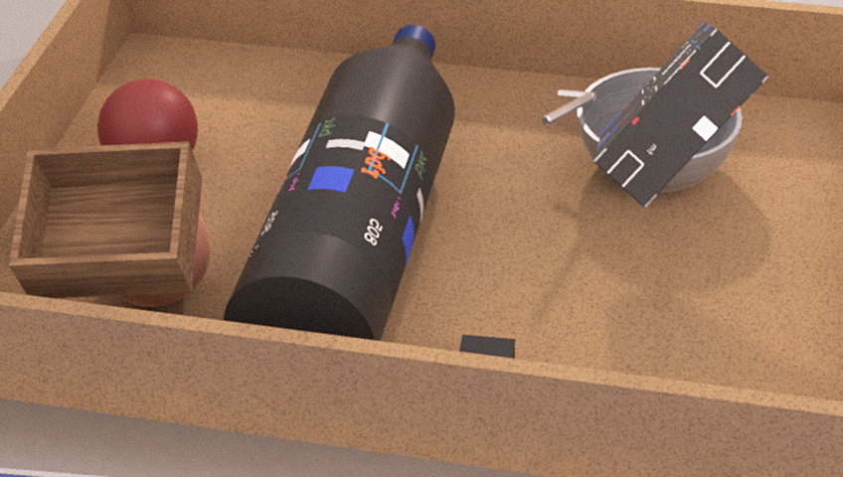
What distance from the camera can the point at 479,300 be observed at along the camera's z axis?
971 mm

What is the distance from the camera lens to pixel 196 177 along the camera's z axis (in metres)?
0.93

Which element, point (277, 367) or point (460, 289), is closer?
point (277, 367)

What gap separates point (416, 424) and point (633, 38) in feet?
1.30

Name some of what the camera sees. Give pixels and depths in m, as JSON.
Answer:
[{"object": "tray", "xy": [107, 221], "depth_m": 0.927}, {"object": "box", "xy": [677, 113], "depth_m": 0.823}]

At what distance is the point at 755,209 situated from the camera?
1.04 meters

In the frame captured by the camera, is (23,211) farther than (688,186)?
No

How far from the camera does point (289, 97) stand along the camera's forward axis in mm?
1147

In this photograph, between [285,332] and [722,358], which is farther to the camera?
[722,358]

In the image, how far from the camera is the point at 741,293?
97.2 centimetres

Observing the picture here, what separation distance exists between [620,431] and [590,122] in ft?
0.98

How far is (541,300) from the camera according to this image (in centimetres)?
97.0

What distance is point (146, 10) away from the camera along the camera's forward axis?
1204mm

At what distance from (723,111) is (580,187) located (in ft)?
0.80

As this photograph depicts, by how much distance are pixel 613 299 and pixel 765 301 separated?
93 millimetres

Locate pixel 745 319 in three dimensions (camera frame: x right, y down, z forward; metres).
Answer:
(0.195, 0.049, 0.953)

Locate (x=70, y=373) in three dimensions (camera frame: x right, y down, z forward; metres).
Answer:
(-0.198, 0.076, 0.890)

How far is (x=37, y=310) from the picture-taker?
86.4 cm
